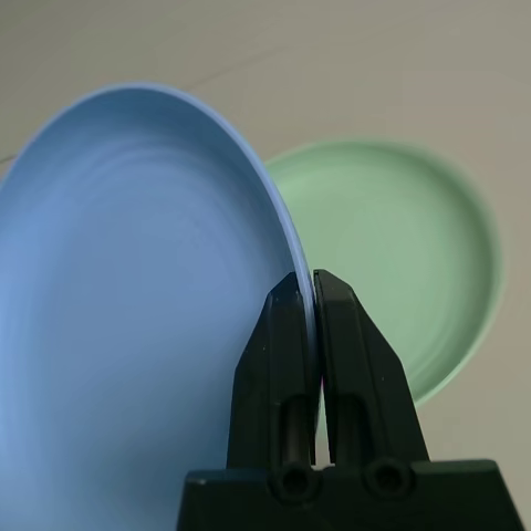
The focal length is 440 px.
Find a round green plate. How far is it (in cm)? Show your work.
Position in the image: (406, 254)
Edge pixels: (326, 143), (478, 343)
Span in pixels = sqrt((478 - 326)^2 + (343 - 143)^2) = 251 px
Real span: about 15.8 cm
Distance from the camera = focal length * real span / span in pixels = 440 * 15.8 / 251 = 27.7 cm
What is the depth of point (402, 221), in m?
0.266
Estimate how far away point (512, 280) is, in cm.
23.7
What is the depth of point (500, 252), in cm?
24.3
